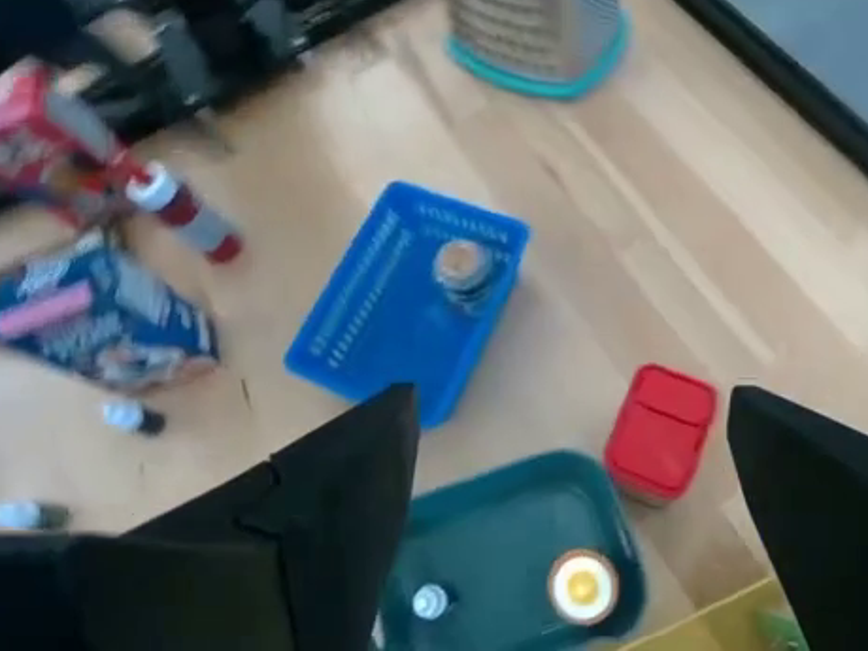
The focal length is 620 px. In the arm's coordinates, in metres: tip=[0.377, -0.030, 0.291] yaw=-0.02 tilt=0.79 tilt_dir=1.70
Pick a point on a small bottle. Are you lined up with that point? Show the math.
Small bottle: pixel (163, 197)
Where the gripper would land if lowered straight down: (612, 533)
Gap right in the picture ≈ -0.294 m
Gap up in the picture ≈ 0.216 m
Picture right, in the arm's axes = (cos(yaw), sin(yaw)) = (cos(-0.02), sin(-0.02)) = (1.000, -0.020)
Picture up, in the arm's axes = (-sin(yaw), cos(yaw)) = (0.020, 1.000)
Move = gap right · picture right + gap up · picture up = -0.294 · (1.000, -0.020) + 0.216 · (0.020, 1.000) = (-0.290, 0.222) m
New position = tip + move = (0.377, -0.030) + (-0.290, 0.222) = (0.087, 0.192) m
Length of the move = √((-0.290)² + 0.222²) = 0.365 m
Lined up (within 0.02 m)? 0.365 ≥ 0.02, so no
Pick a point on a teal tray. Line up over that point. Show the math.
Teal tray: pixel (495, 525)
Where the gripper would land if lowered straight down: (612, 533)
Gap right in the picture ≈ -0.074 m
Gap up in the picture ≈ 0.008 m
Picture right, in the arm's axes = (cos(yaw), sin(yaw)) = (cos(-0.02), sin(-0.02)) = (1.000, -0.020)
Picture up, in the arm's axes = (-sin(yaw), cos(yaw)) = (0.020, 1.000)
Move = gap right · picture right + gap up · picture up = -0.074 · (1.000, -0.020) + 0.008 · (0.020, 1.000) = (-0.074, 0.009) m
New position = tip + move = (0.377, -0.030) + (-0.074, 0.009) = (0.303, -0.021) m
Length of the move = √((-0.074)² + 0.009²) = 0.075 m
Lined up already (within 0.02 m)? 0.075 ≥ 0.02, so no
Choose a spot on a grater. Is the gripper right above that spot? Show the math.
Grater: pixel (536, 19)
Where the gripper would land if lowered straight down: (612, 533)
Gap right in the picture ≈ -0.034 m
Gap up in the picture ≈ 0.362 m
Picture right, in the arm's axes = (cos(yaw), sin(yaw)) = (cos(-0.02), sin(-0.02)) = (1.000, -0.020)
Picture up, in the arm's axes = (-sin(yaw), cos(yaw)) = (0.020, 1.000)
Move = gap right · picture right + gap up · picture up = -0.034 · (1.000, -0.020) + 0.362 · (0.020, 1.000) = (-0.027, 0.363) m
New position = tip + move = (0.377, -0.030) + (-0.027, 0.363) = (0.350, 0.333) m
Length of the move = √((-0.027)² + 0.363²) = 0.364 m
Lined up (within 0.02 m)? 0.364 ≥ 0.02, so no
